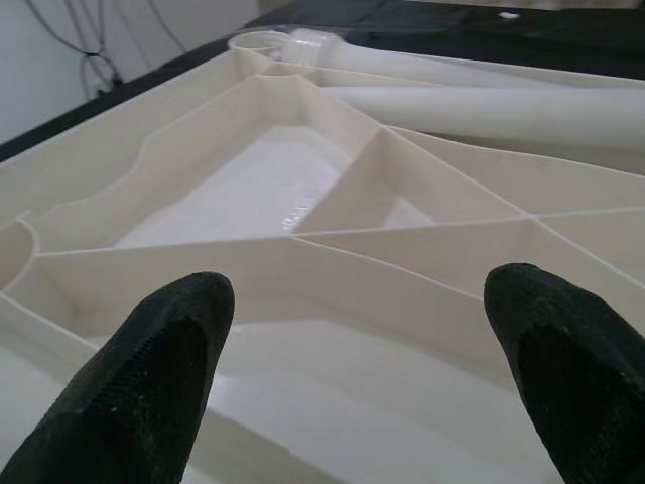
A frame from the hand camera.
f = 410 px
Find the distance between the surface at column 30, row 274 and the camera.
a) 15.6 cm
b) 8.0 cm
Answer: a
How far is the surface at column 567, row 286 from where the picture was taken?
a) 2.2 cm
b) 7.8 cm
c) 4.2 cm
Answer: b
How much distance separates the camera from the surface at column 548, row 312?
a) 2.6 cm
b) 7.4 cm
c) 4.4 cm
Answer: b
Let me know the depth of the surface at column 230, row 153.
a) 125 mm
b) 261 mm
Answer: b
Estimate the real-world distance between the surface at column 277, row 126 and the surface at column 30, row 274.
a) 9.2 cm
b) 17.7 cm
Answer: b
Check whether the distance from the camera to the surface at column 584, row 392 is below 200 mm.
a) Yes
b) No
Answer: a
